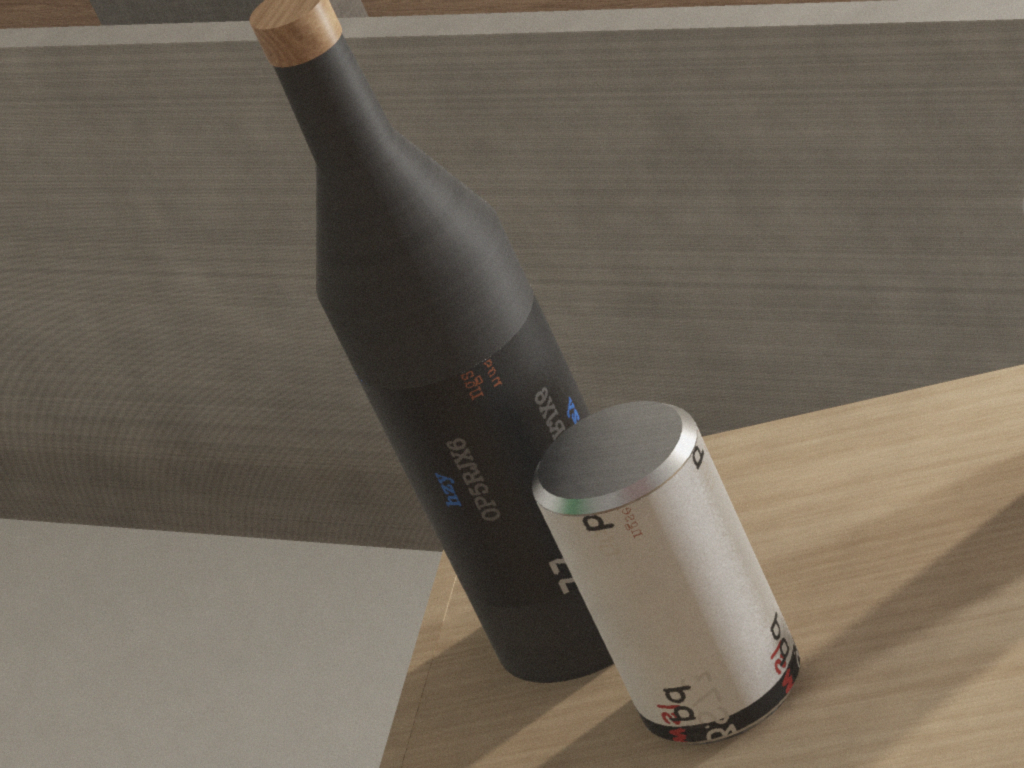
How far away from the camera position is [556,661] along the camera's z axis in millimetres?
1645

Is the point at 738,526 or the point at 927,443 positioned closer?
the point at 738,526

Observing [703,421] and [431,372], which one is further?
[703,421]

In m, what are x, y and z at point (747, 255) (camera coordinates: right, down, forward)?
(0.126, -0.069, 2.223)

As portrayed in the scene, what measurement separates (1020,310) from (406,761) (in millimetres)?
607

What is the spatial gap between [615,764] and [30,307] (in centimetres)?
109.7

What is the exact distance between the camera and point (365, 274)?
155.7 centimetres

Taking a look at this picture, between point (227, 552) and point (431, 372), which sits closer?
point (431, 372)

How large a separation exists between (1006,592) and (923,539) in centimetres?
5.9

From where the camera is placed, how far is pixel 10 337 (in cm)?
265.0

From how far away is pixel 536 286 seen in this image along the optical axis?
2.335 metres

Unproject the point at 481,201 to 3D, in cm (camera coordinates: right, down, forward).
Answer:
(-1.2, -7.0, 158.3)

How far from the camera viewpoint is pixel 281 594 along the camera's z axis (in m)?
2.456

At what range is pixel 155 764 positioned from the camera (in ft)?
7.745

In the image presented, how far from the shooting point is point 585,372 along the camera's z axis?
236.1cm

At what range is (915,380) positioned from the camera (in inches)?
87.25

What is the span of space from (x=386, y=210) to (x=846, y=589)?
9.56 inches
